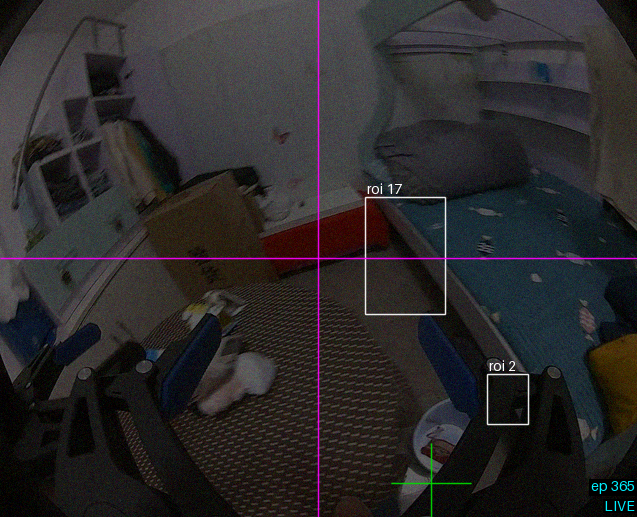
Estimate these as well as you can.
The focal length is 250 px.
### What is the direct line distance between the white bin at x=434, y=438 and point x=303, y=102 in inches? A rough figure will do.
74 inches.

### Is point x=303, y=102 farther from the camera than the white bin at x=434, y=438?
Yes.

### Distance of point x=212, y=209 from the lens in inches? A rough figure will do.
39 inches.

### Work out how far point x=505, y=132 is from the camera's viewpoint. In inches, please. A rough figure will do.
40 inches.

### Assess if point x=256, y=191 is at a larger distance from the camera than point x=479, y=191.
Yes.

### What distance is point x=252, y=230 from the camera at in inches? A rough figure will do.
53 inches.

